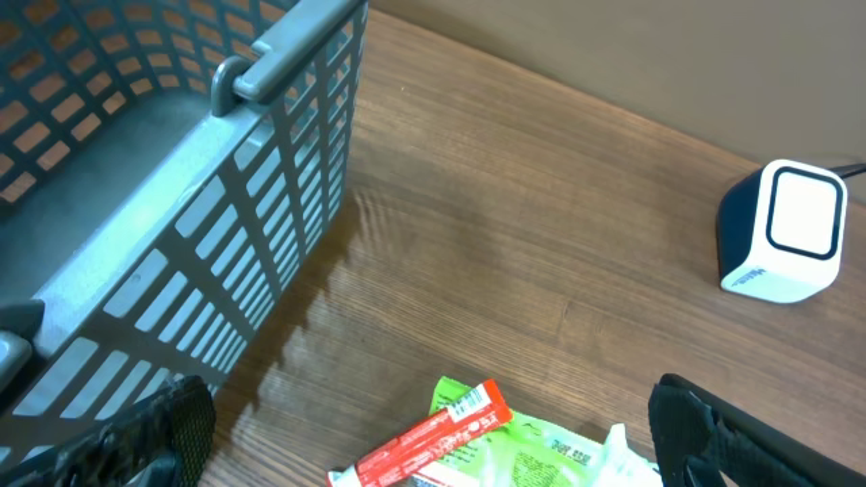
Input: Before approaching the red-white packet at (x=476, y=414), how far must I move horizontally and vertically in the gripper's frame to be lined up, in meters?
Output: Move the gripper 0.033 m to the right and 0.194 m down.
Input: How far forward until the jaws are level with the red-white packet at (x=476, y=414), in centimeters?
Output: 17.5 cm from the fingertips.
